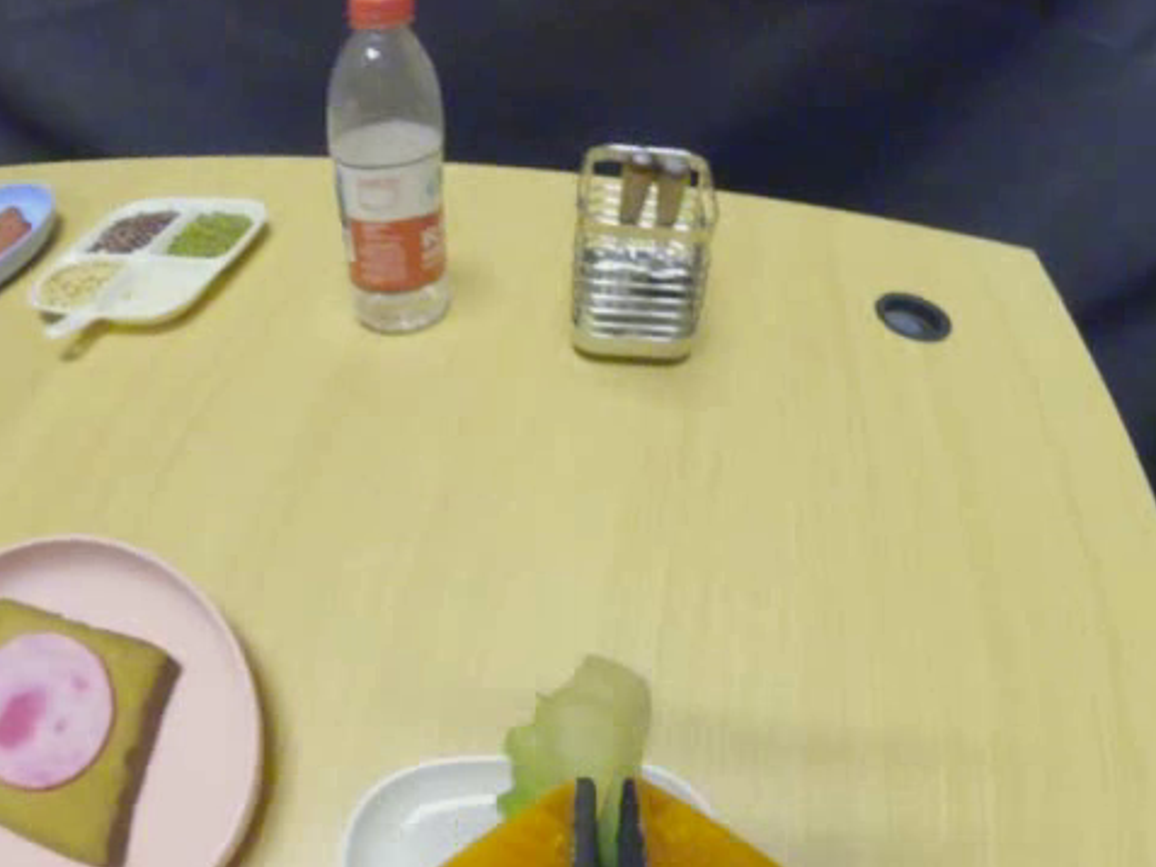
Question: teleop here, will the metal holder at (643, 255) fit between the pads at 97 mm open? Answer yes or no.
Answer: yes

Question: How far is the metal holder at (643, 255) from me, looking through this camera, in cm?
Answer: 40.9 cm

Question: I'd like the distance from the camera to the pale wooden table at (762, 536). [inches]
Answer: 14.5 in

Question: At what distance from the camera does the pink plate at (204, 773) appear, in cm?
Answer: 24.2 cm

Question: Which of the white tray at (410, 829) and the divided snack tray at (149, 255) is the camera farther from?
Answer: the divided snack tray

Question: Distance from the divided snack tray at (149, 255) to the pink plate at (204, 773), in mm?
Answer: 428 mm

